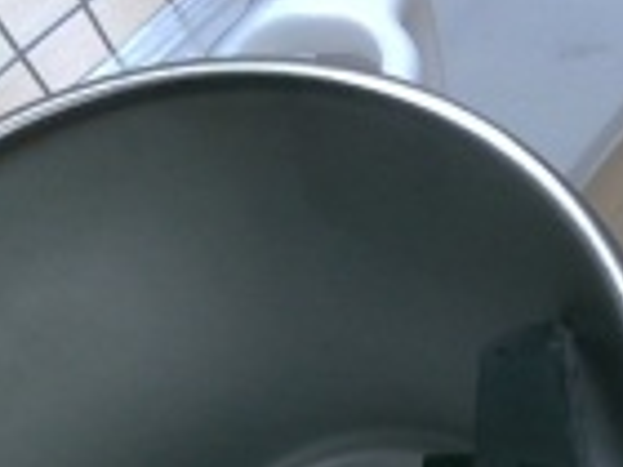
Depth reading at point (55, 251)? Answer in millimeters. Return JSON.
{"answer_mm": 148}

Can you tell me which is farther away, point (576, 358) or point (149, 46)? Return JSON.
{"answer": "point (149, 46)"}

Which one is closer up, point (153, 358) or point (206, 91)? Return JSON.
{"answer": "point (206, 91)"}

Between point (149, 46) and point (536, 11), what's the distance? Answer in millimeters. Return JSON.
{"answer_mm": 121}

